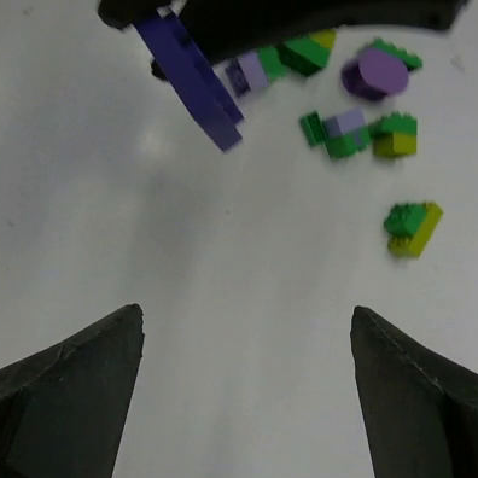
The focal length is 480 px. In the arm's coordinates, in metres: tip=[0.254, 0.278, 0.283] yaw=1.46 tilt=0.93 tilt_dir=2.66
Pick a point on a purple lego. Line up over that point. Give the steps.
Purple lego: pixel (374, 76)
Spot straight below the gripper: (114, 270)
Gap right in the image: about 0.246 m
Gap up in the image: about 0.188 m
Image right, in the arm's axes = (cos(yaw), sin(yaw)) = (cos(1.46), sin(1.46)) = (0.111, 0.994)
Image up, in the arm's axes = (-sin(yaw), cos(yaw)) = (-0.994, 0.111)
Move = gap right * image right + gap up * image up = 0.246 * (0.111, 0.994) + 0.188 * (-0.994, 0.111) = (-0.160, 0.265) m
Target = tip + move = (0.254, 0.278) + (-0.160, 0.265) = (0.094, 0.543) m
Distance to move = sqrt((-0.160)^2 + 0.265^2) = 0.310 m
Lined up before moving (within 0.02 m)? 0.310 >= 0.02, so no
